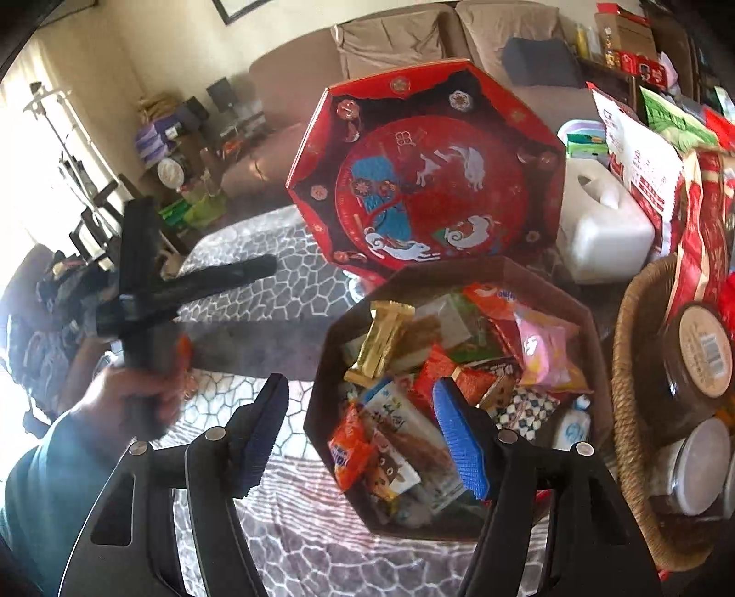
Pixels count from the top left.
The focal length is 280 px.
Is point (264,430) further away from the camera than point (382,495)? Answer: Nope
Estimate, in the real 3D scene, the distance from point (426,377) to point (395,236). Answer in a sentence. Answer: It's about 0.138 m.
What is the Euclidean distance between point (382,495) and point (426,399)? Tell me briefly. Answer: Approximately 0.080 m.
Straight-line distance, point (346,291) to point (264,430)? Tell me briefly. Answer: Estimated: 0.311 m.
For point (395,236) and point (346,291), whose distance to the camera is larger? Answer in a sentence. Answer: That's point (346,291).
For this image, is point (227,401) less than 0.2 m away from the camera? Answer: Nope
